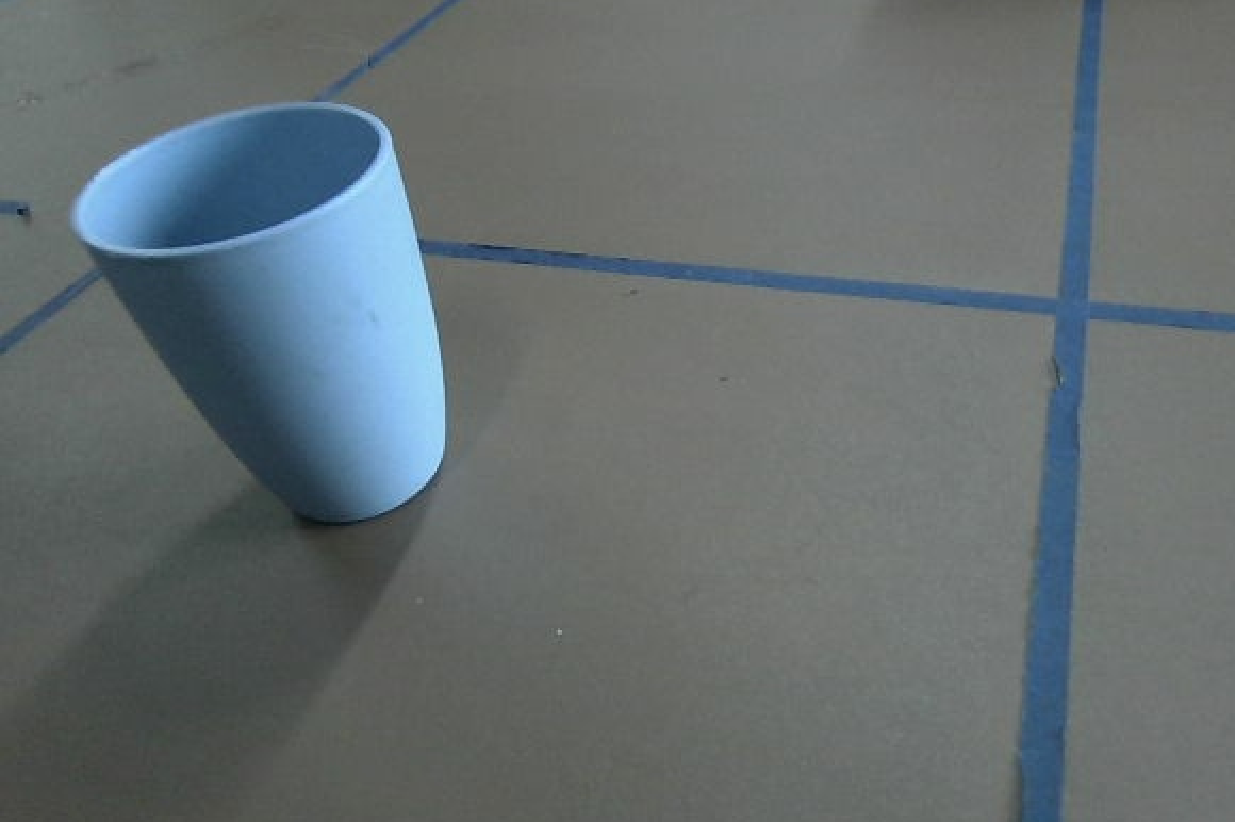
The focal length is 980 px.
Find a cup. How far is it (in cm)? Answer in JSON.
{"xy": [205, 269], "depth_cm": 22.4}
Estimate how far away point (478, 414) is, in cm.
33.5
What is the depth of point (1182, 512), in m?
0.273
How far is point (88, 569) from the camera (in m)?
0.298
